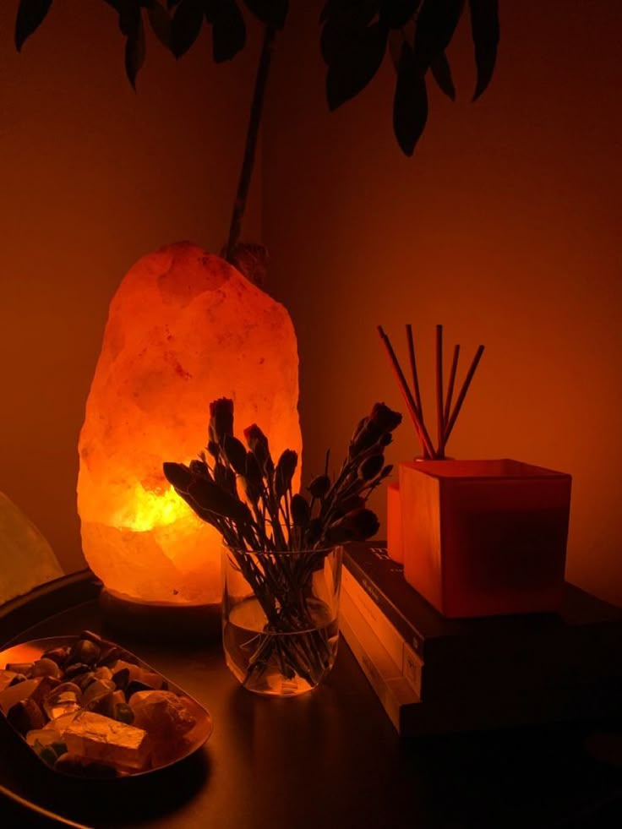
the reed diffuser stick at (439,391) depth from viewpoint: 29 inches.
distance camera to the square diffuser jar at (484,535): 25 inches.
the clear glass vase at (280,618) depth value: 25 inches.
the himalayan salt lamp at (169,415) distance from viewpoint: 28 inches.
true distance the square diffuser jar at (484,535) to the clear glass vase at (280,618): 5 inches.
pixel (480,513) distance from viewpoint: 25 inches.
